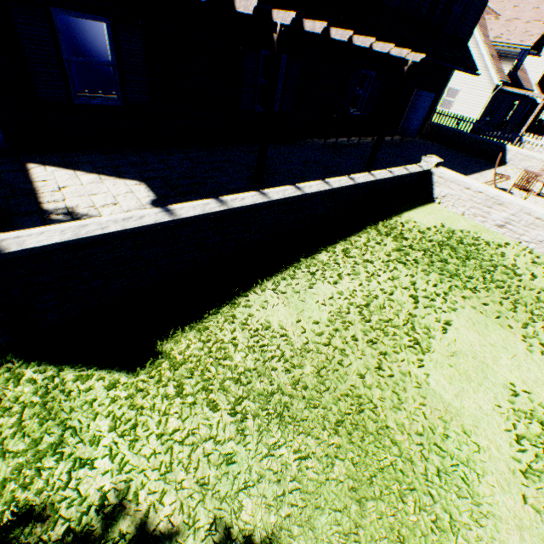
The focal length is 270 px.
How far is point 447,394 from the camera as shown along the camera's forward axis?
3518mm

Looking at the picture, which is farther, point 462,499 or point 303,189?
point 303,189

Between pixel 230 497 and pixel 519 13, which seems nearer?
pixel 230 497

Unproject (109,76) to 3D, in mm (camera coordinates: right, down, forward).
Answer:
(-6452, -7732, 10781)

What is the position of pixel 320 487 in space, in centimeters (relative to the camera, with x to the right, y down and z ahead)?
(48, 214, 270)

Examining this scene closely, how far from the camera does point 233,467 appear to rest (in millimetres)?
2775

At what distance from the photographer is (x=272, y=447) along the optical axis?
2871mm

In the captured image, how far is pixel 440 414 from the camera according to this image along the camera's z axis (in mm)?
3332

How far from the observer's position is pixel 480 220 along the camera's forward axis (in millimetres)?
7477

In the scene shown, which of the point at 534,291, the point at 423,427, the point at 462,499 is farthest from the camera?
the point at 534,291

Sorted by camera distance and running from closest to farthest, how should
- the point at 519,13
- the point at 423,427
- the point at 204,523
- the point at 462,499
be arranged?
the point at 204,523, the point at 462,499, the point at 423,427, the point at 519,13

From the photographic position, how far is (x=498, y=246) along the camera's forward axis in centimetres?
657

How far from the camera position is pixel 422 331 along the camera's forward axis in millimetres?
4234

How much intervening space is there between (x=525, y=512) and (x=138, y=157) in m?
8.92

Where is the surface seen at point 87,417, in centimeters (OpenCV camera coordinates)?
(-200, 158, 295)

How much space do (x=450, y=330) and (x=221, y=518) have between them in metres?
4.00

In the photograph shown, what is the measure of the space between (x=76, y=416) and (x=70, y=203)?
366cm

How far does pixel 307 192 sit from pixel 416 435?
13.1ft

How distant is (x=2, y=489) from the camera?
248 cm

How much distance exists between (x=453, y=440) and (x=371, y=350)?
4.26 feet

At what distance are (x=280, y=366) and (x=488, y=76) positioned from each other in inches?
1057

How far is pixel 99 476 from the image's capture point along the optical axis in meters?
2.62

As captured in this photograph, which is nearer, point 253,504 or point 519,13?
point 253,504
